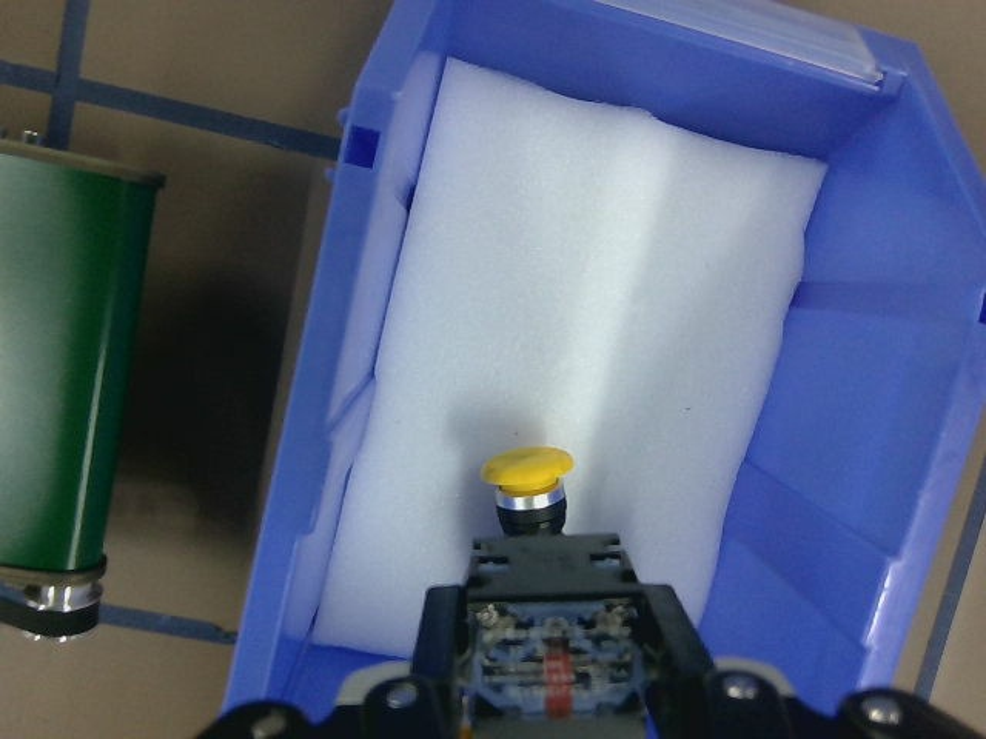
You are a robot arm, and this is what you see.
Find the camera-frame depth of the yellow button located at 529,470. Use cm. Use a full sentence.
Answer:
The yellow button located at 529,470 sits 28.7 cm from the camera.
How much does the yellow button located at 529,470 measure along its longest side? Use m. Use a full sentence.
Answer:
Taking its longest dimension, the yellow button located at 529,470 measures about 0.037 m.
